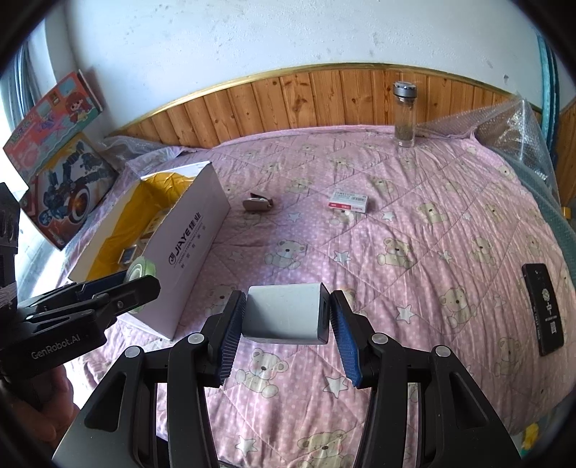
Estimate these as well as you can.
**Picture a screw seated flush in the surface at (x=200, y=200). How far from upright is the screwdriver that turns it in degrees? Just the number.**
89

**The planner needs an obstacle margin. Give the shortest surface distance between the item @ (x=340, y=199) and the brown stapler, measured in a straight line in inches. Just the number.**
4

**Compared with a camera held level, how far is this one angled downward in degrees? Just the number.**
46

